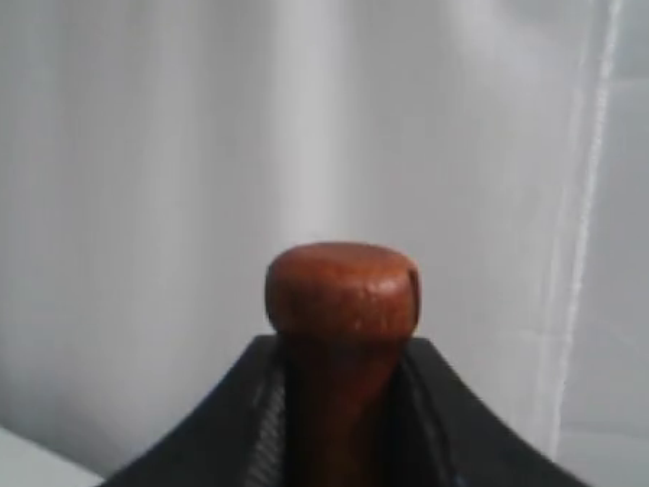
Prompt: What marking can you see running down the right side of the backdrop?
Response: a pale, seam-like line

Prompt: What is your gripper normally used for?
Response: It is used for grasping and holding objects.

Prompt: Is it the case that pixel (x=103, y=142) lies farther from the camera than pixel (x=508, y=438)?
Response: yes

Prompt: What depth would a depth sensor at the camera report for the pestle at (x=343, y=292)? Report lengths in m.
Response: 0.105

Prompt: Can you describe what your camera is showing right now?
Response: A reddish-brown, wooden-looking object with a rounded knob end stands between dark gripper fingers, in front of a pale grey, curtain-like backdrop.

